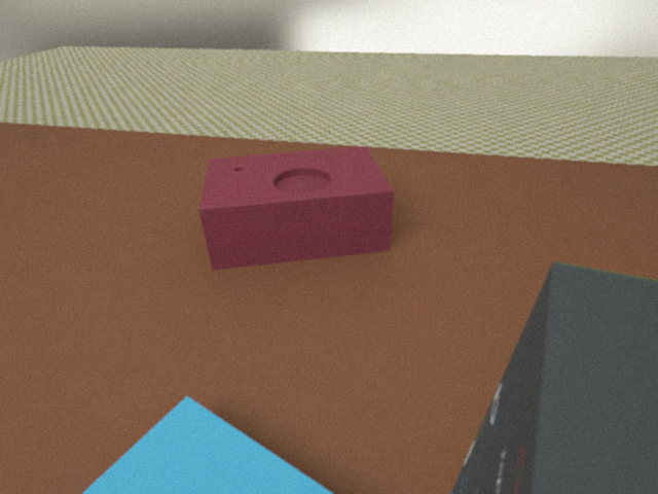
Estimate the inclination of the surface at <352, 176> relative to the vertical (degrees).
~90°.
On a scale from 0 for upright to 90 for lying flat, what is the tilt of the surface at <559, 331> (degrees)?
~71°.
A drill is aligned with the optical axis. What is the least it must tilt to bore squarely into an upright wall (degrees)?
~34°.
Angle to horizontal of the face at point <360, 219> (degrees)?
~90°.
